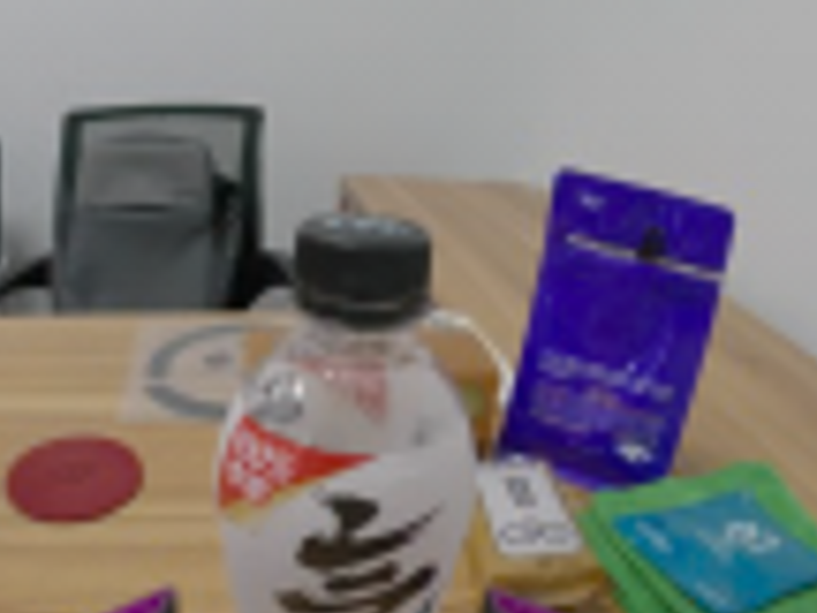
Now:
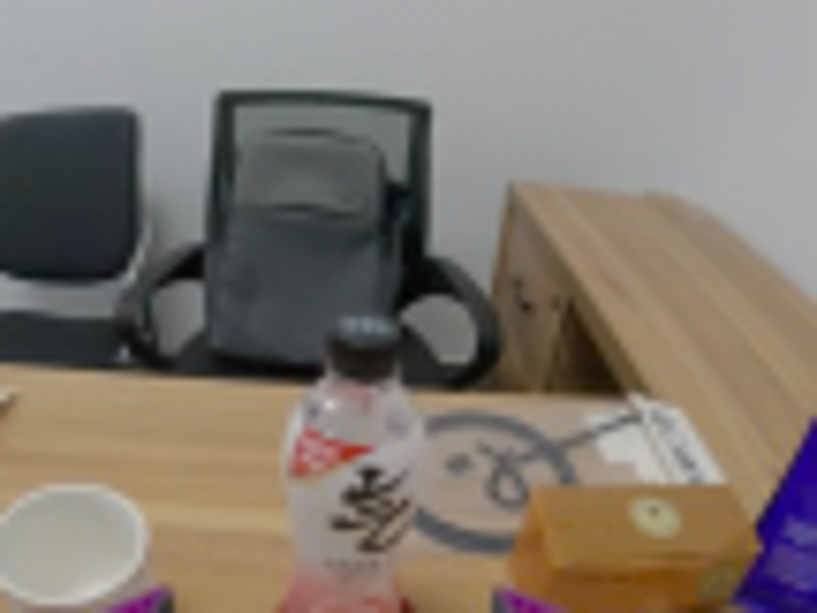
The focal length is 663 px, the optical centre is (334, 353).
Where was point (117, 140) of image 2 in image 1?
out of view
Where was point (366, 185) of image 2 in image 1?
[196, 180]
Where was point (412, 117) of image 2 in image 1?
[245, 122]
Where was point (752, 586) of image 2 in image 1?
[518, 434]
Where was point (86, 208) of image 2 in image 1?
out of view
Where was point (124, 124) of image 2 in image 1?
out of view
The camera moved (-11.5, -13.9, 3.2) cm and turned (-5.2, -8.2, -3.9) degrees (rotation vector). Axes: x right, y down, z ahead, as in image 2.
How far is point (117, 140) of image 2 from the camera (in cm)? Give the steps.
In image 1: out of view, so can't triangulate
Estimated depth ≈ 132.6 cm
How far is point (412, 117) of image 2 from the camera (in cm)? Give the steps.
In image 1: (245, 122)
Lens distortion: too large to triangulate
Estimated depth ≈ 120.8 cm
